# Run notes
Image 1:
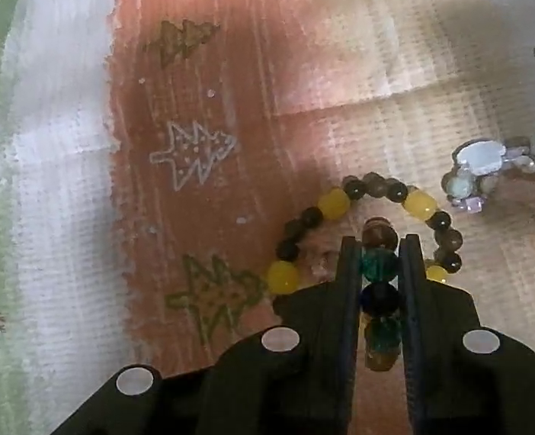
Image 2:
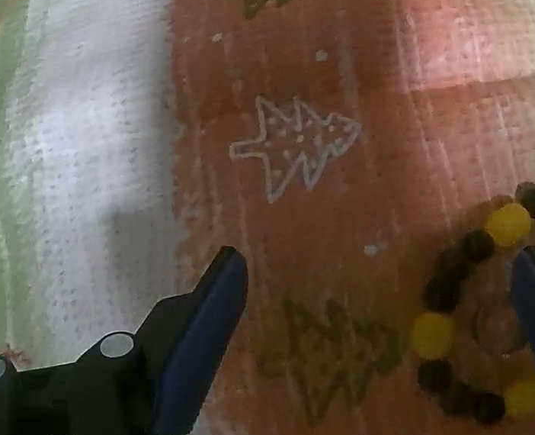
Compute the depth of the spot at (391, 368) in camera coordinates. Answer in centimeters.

12.7 centimetres

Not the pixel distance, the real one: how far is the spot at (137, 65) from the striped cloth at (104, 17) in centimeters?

3.3 centimetres

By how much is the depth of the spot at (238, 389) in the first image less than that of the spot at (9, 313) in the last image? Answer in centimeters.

9.7 centimetres

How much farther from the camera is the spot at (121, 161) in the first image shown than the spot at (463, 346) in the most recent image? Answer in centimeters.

9.6 centimetres

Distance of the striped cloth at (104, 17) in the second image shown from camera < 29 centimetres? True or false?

true

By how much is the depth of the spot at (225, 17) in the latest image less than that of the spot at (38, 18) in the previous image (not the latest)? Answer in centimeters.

9.2 centimetres

